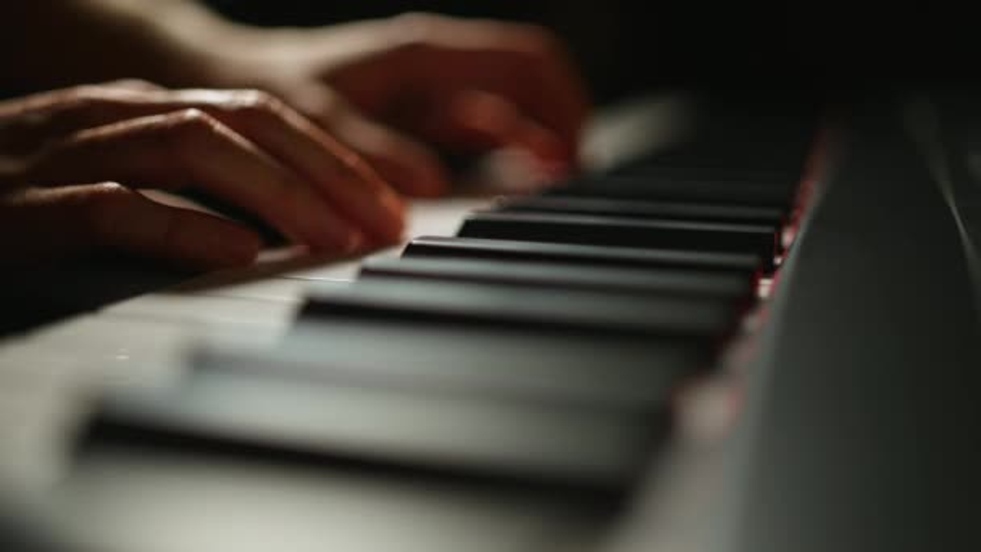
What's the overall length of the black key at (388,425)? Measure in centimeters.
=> 9.2
